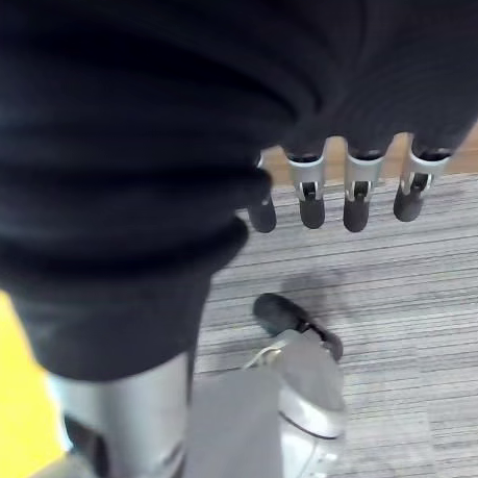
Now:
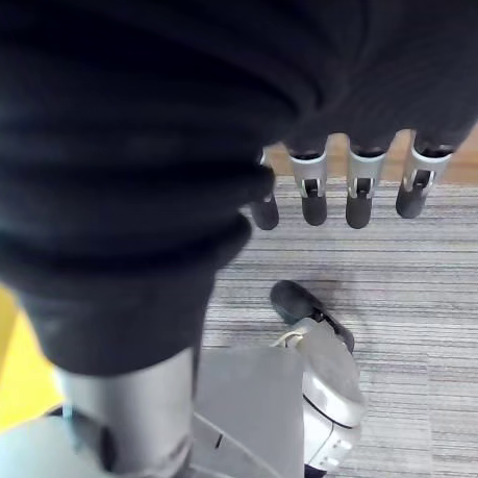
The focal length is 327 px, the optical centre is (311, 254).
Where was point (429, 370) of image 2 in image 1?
[420, 362]
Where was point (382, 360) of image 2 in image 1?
[373, 360]
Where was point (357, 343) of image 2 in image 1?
[346, 346]
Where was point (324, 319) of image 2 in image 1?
[309, 327]
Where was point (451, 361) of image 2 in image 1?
[440, 350]
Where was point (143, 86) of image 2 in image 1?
on the gripper
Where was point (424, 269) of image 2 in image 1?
[402, 263]
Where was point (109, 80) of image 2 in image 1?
on the gripper
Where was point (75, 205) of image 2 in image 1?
on the gripper
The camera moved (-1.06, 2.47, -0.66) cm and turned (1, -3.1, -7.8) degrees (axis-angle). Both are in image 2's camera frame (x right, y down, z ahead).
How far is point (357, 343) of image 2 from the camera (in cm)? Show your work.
Match in image 1: (346, 346)
Lens distortion: small
Corrected for the turn = (346, 346) rotated by (-1, 3.1, 7.8) degrees = (351, 358)
Shift in y = 358 - 343 = 15 px
Pixels from centre = 358 - 254 = 104 px
Depth = (focal length × move down - pixels from centre × move ahead) / shift = (327 × 2.47 - 104 × (-0.66)) / 15 = (807.69 - (-68.64)) / 15 = 876.33 / 15 = 58.4 cm
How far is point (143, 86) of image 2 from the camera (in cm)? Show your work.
Match in image 1: it moves with the camera, so can't triangulate
Estimated depth ≈ 4.9 cm
